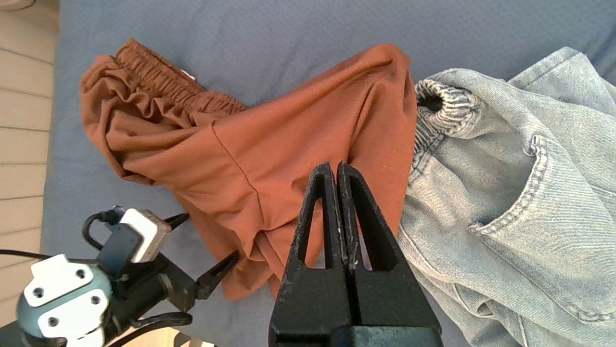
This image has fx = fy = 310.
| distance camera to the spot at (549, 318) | 27.6 centimeters |
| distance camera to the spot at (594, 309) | 27.3 centimeters |
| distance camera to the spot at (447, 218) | 31.1 centimeters |
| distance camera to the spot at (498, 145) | 29.5 centimeters |
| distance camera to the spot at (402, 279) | 8.0 centimeters |
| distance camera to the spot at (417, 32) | 37.5 centimeters |
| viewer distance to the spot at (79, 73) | 48.9 centimeters |
